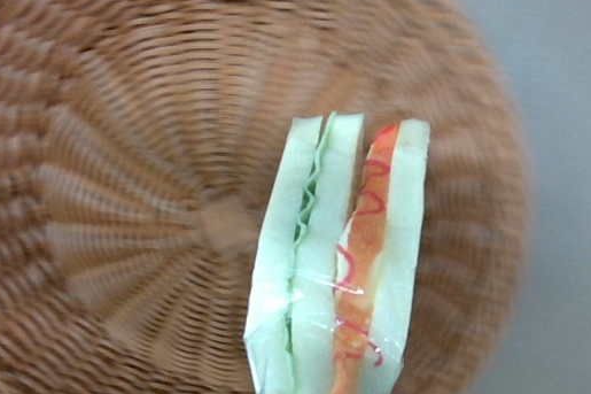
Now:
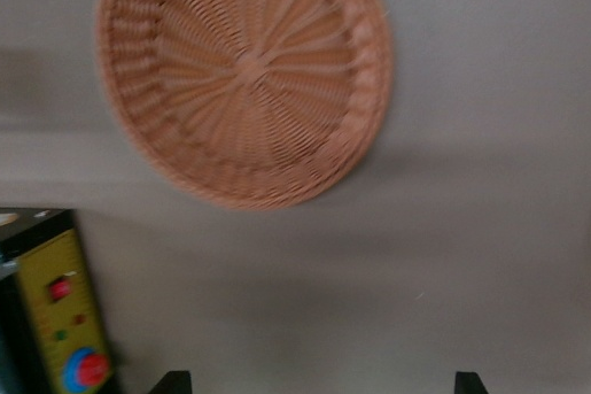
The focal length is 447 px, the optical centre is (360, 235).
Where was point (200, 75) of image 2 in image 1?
[124, 201]
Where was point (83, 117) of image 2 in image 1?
out of view
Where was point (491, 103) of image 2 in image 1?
out of view
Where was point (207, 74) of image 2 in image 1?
[138, 203]
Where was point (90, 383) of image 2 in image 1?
out of view
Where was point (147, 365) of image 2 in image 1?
out of view
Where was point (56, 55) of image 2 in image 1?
out of view
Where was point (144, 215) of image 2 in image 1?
out of view
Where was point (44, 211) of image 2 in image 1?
out of view
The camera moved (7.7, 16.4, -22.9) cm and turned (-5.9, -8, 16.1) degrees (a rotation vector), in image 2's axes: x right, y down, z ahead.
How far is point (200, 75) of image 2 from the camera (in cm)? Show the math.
In image 1: (124, 201)
Lens distortion: small
Corrected for the turn = (124, 201) rotated by (5.9, 8, -16.1) degrees = (191, 213)
Parallax in y = 213 - 75 = 138 px
Pixels from centre = 213 - 235 = -22 px
Depth = (focal length · move down - pixels from centre · move ahead) / parallax = (447 · 16.4 - (-22) · (-22.9)) / 138 = (7330.8 - 503.8) / 138 = 6827 / 138 = 49.5 cm
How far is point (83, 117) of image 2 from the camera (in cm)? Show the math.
In image 1: out of view, so can't triangulate
Depth ≈ 52.8 cm
